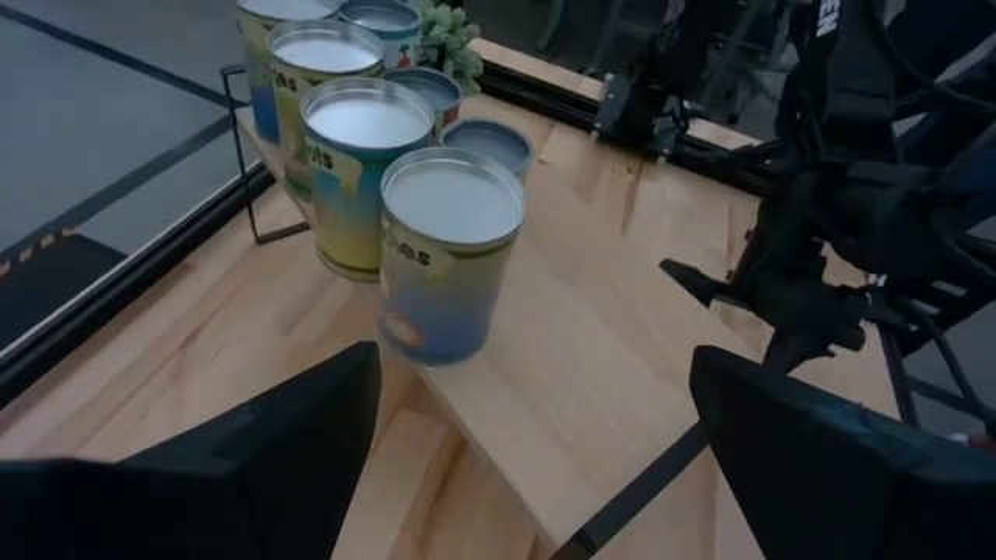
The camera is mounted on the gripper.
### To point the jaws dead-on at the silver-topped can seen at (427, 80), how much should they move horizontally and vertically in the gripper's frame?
Move 6.8 centimeters to the left and 7.2 centimeters up.

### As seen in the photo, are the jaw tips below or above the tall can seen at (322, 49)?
The jaw tips appear below the tall can seen at (322, 49) in the photo.

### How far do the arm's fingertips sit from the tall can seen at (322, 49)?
My estimate: 27.5 centimeters.

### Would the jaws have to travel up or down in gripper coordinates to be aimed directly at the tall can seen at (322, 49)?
To aim directly at the tall can seen at (322, 49), the end effector must shift, in its own frame, up.

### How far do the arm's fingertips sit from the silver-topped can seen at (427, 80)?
My estimate: 33.3 centimeters.

